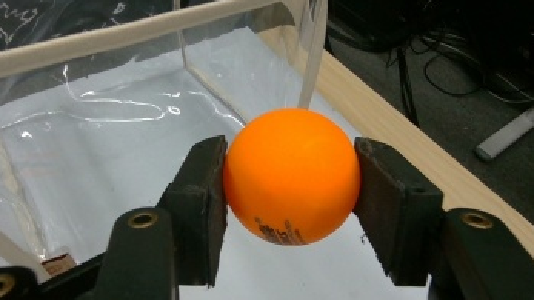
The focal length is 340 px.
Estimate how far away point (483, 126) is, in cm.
135.5
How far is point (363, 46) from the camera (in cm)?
157.1
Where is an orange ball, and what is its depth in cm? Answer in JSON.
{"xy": [291, 176], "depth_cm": 7.1}
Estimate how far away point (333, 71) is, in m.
0.511
